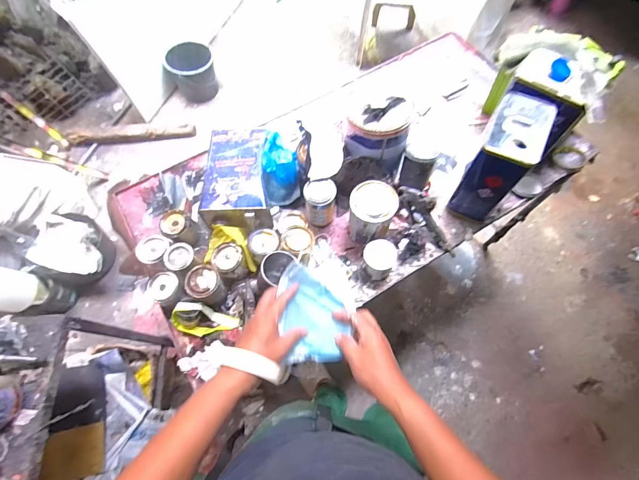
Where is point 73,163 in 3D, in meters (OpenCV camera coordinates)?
(-1.306, -0.404, 1.707)

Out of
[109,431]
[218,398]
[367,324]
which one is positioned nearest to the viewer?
[218,398]

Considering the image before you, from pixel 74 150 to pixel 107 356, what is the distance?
4.528ft

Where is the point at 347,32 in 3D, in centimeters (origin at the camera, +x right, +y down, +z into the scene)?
(19.7, -148.3, 230.4)

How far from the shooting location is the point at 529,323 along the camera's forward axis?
1409mm

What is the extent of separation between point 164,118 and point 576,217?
2.29 m

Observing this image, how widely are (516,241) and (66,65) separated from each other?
2.63m

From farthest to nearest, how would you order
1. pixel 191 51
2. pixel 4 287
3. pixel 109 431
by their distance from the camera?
pixel 191 51 > pixel 4 287 > pixel 109 431

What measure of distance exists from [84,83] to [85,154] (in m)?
0.46

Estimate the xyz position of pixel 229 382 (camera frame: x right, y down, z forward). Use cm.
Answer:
(-11.5, 18.2, 41.2)

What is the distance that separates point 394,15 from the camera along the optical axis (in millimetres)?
2173

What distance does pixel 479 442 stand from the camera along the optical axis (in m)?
1.25

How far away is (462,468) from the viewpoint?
36.0 cm

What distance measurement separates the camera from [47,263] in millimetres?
1322

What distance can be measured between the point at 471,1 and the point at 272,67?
1.25m

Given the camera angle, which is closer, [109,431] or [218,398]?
[218,398]

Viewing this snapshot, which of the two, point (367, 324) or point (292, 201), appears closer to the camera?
point (367, 324)

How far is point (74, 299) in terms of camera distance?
1.48m

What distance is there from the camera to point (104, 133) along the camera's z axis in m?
1.84

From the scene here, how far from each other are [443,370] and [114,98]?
238.0cm

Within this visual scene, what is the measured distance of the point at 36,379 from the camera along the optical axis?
0.68 meters

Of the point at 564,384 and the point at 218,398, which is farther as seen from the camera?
the point at 564,384

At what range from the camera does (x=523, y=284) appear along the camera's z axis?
1.48 meters
